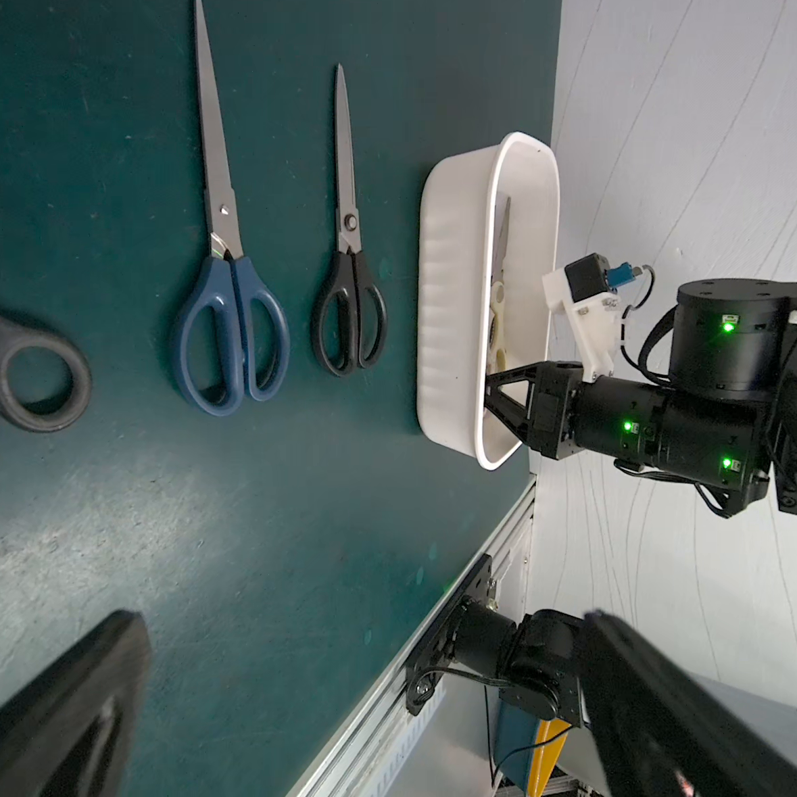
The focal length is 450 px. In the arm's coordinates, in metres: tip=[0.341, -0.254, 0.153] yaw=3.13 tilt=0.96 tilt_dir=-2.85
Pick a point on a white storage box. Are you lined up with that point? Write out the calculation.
White storage box: pixel (445, 357)
Where the gripper would land, going straight down: (70, 471)
Offset right in the picture ≈ 0.254 m
Offset up in the picture ≈ 0.010 m
Picture right, in the arm's axes = (cos(yaw), sin(yaw)) = (cos(3.13), sin(3.13)) = (-1.000, 0.012)
Picture up, in the arm's axes = (-sin(yaw), cos(yaw)) = (-0.012, -1.000)
Move = offset right × picture right + offset up × picture up = 0.254 × (-1.000, 0.012) + 0.010 × (-0.012, -1.000) = (-0.254, -0.007) m
New position = tip + move = (0.341, -0.254) + (-0.254, -0.007) = (0.087, -0.261) m
Length of the move = √((-0.254)² + (-0.007)²) = 0.254 m
Lined up (within 0.02 m)? 0.254 ≥ 0.02, so no
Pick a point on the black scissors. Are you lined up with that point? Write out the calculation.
Black scissors: pixel (351, 290)
Where the gripper would land, going straight down: (70, 471)
Offset right in the picture ≈ 0.162 m
Offset up in the picture ≈ 0.061 m
Picture right, in the arm's axes = (cos(yaw), sin(yaw)) = (cos(3.13), sin(3.13)) = (-1.000, 0.012)
Picture up, in the arm's axes = (-sin(yaw), cos(yaw)) = (-0.012, -1.000)
Move = offset right × picture right + offset up × picture up = 0.162 × (-1.000, 0.012) + 0.061 × (-0.012, -1.000) = (-0.163, -0.059) m
New position = tip + move = (0.341, -0.254) + (-0.163, -0.059) = (0.178, -0.313) m
Length of the move = √((-0.163)² + (-0.059)²) = 0.173 m
Lined up (within 0.02 m)? 0.173 ≥ 0.02, so no
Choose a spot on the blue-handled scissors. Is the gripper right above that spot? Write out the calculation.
Blue-handled scissors: pixel (229, 287)
Where the gripper would land, going straight down: (70, 471)
Offset right in the picture ≈ 0.070 m
Offset up in the picture ≈ 0.065 m
Picture right, in the arm's axes = (cos(yaw), sin(yaw)) = (cos(3.13), sin(3.13)) = (-1.000, 0.012)
Picture up, in the arm's axes = (-sin(yaw), cos(yaw)) = (-0.012, -1.000)
Move = offset right × picture right + offset up × picture up = 0.070 × (-1.000, 0.012) + 0.065 × (-0.012, -1.000) = (-0.071, -0.064) m
New position = tip + move = (0.341, -0.254) + (-0.071, -0.064) = (0.270, -0.318) m
Length of the move = √((-0.071)² + (-0.064)²) = 0.096 m
Lined up (within 0.02 m)? 0.096 ≥ 0.02, so no
